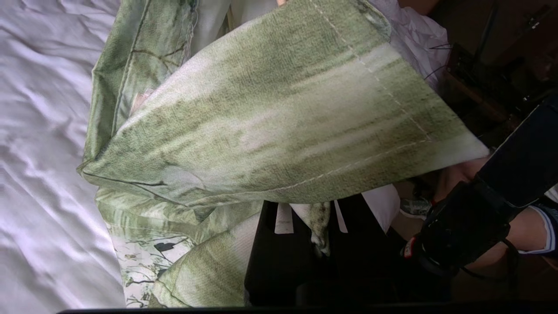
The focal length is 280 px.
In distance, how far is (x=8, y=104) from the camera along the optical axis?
15.69 inches

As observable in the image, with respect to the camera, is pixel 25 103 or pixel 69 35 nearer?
pixel 25 103

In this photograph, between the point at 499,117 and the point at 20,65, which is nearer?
the point at 20,65

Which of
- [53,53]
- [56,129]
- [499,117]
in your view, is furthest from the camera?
[499,117]

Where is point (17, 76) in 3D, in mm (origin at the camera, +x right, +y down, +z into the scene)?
(-403, -129, 426)

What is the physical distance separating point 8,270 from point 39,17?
0.47 metres

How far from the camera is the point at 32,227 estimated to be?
32.4 cm

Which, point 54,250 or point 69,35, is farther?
point 69,35

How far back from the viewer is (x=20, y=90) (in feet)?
1.37

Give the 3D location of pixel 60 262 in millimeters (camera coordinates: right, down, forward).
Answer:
(-250, 116, 316)

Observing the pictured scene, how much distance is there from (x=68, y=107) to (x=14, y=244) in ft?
0.72

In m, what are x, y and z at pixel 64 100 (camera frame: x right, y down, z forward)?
(-0.341, -0.096, 0.439)

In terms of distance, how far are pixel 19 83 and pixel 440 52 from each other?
1.54 m

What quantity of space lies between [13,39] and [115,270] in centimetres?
43.4

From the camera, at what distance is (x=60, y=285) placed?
303 mm

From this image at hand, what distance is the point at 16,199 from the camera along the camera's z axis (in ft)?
1.09

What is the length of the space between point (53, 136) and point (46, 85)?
0.10 m

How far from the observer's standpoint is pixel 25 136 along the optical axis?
1.256ft

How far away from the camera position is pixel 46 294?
29.5 centimetres

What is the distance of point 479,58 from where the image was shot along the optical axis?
3.756 ft

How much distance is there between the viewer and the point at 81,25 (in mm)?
549

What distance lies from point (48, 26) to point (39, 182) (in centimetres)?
33.9

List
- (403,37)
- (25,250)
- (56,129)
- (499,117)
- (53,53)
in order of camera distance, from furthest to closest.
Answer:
(403,37)
(499,117)
(53,53)
(56,129)
(25,250)
